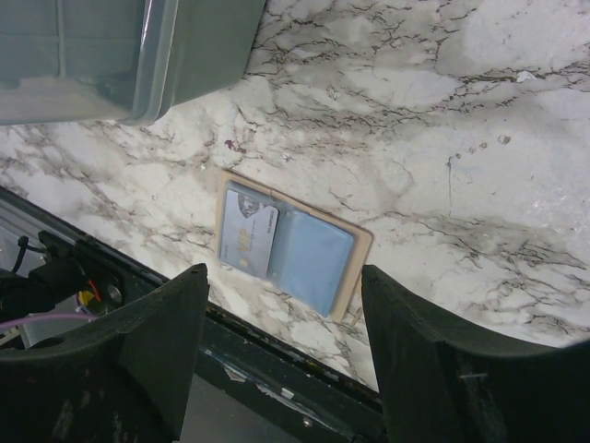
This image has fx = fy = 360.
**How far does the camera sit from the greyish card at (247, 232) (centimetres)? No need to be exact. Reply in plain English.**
35 centimetres or so.

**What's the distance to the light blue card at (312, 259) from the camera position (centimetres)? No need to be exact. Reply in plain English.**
Roughly 33 centimetres.

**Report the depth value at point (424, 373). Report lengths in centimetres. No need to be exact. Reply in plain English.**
It's roughly 7 centimetres from the lens.

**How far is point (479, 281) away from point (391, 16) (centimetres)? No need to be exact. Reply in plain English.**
Approximately 20 centimetres.

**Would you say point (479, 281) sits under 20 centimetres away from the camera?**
No.

